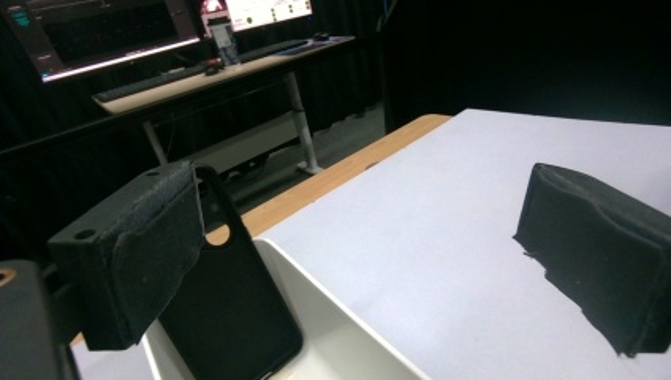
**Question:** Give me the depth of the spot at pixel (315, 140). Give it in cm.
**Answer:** Maybe 247 centimetres.

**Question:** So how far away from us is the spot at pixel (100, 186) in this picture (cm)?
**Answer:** It's roughly 175 centimetres from the lens.

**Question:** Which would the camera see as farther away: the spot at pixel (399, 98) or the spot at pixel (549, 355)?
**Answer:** That would be the spot at pixel (399, 98).

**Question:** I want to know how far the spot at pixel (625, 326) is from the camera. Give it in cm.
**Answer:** Roughly 7 centimetres from the viewpoint.

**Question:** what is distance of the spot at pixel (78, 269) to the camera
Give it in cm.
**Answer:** Depth: 6 centimetres.

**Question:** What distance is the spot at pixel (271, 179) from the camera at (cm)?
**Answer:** The spot at pixel (271, 179) sits about 206 centimetres away.

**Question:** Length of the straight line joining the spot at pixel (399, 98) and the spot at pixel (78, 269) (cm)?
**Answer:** Close to 160 centimetres.

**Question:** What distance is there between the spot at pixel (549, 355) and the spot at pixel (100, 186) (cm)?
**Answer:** It's about 204 centimetres.

